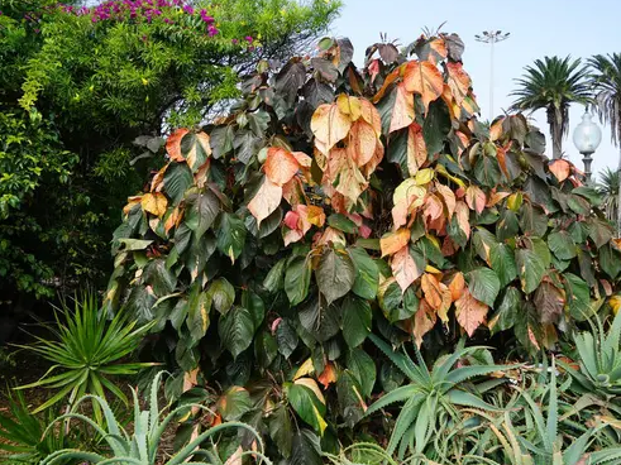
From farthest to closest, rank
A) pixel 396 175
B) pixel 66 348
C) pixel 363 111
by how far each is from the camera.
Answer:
pixel 66 348
pixel 396 175
pixel 363 111

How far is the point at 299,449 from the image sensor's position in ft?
6.69

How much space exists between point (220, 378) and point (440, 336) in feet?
2.87

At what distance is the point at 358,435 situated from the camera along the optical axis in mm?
2271

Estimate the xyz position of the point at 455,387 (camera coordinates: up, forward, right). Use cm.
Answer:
(-52, 209, 49)

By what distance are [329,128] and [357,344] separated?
27.3 inches

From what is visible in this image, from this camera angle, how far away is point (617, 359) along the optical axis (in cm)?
214

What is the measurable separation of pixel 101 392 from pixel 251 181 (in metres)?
1.20

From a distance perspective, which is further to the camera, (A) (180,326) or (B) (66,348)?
(B) (66,348)

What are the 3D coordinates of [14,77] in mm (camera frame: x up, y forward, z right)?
(1163, 4536, -2221)

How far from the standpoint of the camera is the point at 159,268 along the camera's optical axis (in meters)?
2.33

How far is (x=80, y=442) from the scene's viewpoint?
8.71 ft

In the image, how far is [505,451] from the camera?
1698 mm

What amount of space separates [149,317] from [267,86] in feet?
3.34

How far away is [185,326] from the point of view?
2.28 m

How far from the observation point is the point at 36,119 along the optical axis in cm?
419

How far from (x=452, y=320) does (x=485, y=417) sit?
1.63 ft

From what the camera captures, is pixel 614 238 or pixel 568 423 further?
pixel 614 238

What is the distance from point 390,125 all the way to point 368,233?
0.41 meters

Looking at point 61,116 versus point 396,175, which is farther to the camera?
point 61,116

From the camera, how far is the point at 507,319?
2218 millimetres

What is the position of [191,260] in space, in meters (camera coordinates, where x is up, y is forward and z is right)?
(-0.10, 2.16, -0.42)

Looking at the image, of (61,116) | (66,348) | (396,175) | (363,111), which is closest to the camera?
(363,111)
